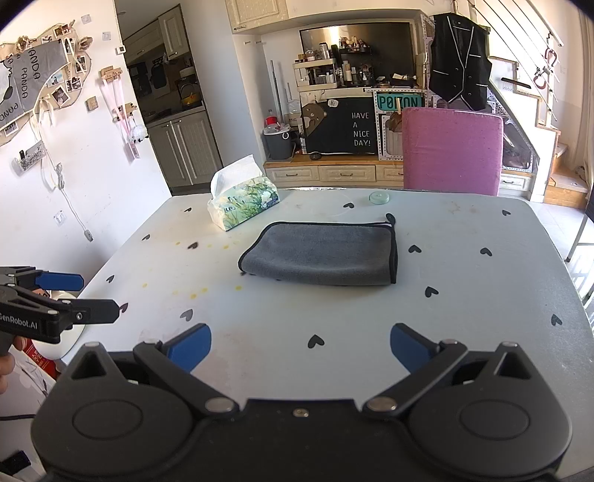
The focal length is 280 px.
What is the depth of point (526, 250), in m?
0.45
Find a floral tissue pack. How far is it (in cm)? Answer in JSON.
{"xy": [242, 191], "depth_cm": 68.1}
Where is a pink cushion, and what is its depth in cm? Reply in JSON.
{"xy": [452, 151], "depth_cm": 159.3}
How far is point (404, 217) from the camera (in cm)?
61.0
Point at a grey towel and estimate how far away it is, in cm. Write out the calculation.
Position in the image: (314, 253)
Edge pixels: (240, 258), (396, 248)
Size in pixels = √((396 - 240)² + (258 - 248)²) = 156 px
Actual size ≈ 30.0 cm
Depth = focal length · actual size / size in pixels = 280 · 30.0 / 156 = 53.8 cm
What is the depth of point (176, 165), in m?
2.64
